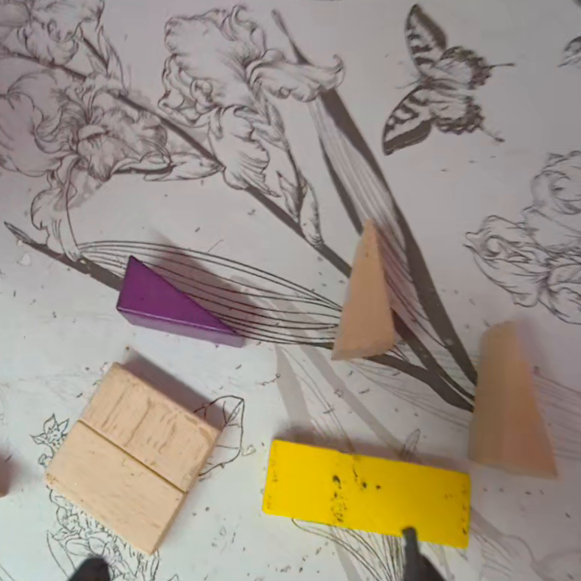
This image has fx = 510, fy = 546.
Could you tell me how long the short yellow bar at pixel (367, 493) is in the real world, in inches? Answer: About 3.6 in
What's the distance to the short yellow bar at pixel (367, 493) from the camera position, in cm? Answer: About 22.5 cm
